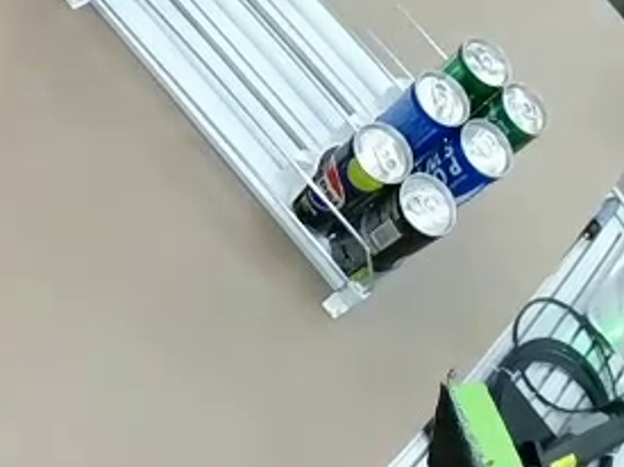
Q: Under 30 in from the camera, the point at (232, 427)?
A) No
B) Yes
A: B) Yes
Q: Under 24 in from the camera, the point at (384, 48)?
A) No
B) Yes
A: A) No
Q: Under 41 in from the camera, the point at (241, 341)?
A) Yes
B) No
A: A) Yes
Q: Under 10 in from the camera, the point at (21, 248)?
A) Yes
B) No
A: B) No
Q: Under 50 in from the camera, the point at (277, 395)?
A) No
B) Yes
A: B) Yes
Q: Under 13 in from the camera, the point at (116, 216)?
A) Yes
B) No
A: B) No
